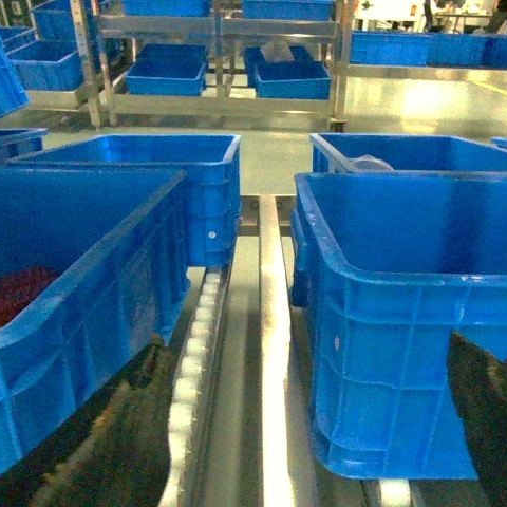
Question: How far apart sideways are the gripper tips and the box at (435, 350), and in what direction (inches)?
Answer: Right by 3.6 inches

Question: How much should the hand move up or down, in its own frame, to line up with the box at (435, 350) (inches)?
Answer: Down by 4.3 inches

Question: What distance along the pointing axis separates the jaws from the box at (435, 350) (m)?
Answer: Roughly 0.122 metres

